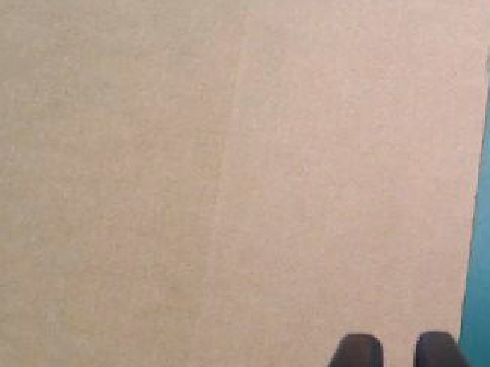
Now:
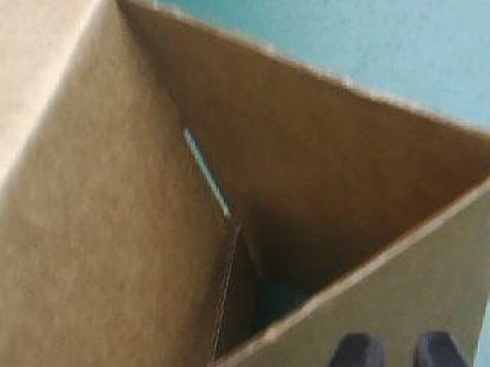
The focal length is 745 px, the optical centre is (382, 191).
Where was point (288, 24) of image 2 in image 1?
out of view
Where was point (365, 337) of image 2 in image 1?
on the gripper
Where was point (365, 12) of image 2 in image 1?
out of view
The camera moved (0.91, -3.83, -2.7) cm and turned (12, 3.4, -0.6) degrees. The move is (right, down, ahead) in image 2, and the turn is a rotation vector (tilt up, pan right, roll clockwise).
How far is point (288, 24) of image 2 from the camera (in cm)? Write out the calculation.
In image 1: out of view, so can't triangulate
Depth ≈ 37.7 cm
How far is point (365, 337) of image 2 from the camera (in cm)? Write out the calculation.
In image 1: it moves with the camera, so can't triangulate
Depth ≈ 11.6 cm
